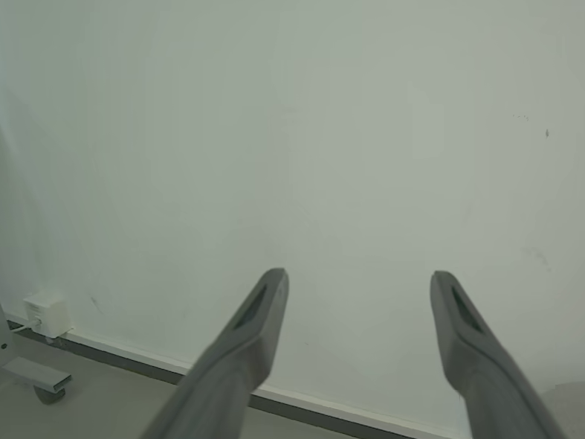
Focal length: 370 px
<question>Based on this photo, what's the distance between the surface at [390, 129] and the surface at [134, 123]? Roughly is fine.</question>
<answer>44 cm.</answer>
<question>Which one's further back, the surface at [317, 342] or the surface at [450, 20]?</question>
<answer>The surface at [317, 342].</answer>
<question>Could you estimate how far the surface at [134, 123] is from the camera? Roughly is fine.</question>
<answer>67 cm.</answer>
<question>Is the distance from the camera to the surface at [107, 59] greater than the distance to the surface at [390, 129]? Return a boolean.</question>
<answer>True</answer>
